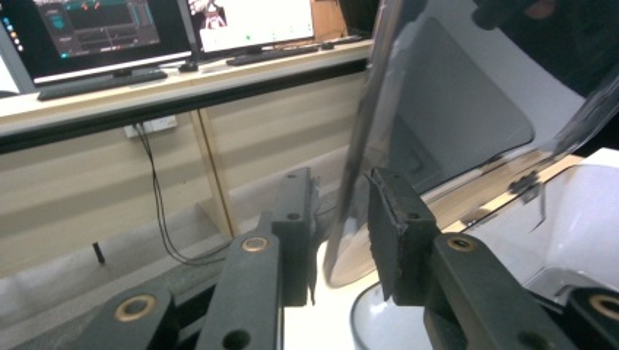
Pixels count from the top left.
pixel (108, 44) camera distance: 1.26 m
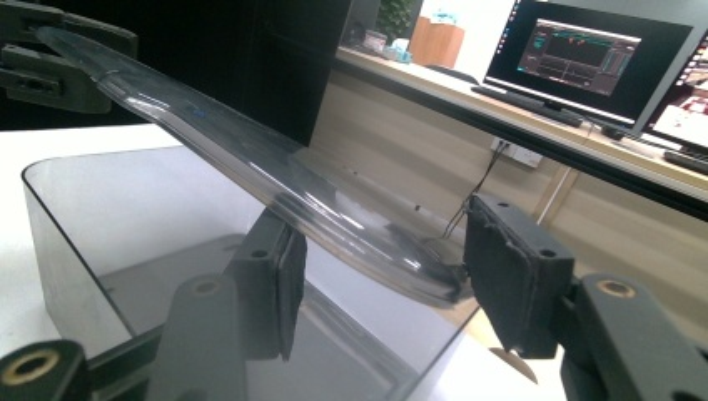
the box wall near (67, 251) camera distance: 0.16 m
